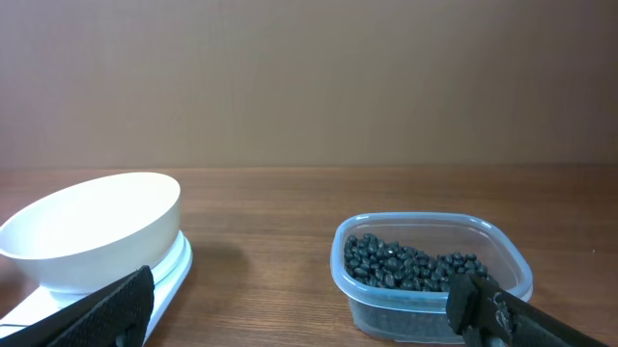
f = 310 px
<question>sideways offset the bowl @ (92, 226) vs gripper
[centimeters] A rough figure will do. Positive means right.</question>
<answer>-26</answer>
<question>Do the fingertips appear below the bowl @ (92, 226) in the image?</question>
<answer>yes</answer>
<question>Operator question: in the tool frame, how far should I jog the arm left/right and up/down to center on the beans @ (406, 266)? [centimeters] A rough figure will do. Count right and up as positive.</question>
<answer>(9, -13)</answer>
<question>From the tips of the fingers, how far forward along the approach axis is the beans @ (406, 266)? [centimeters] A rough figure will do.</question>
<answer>15</answer>
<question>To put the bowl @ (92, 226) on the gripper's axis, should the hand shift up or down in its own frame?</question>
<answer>down</answer>
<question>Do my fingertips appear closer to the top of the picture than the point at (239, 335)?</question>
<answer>yes</answer>
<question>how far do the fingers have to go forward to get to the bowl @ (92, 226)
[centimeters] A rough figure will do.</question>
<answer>23</answer>
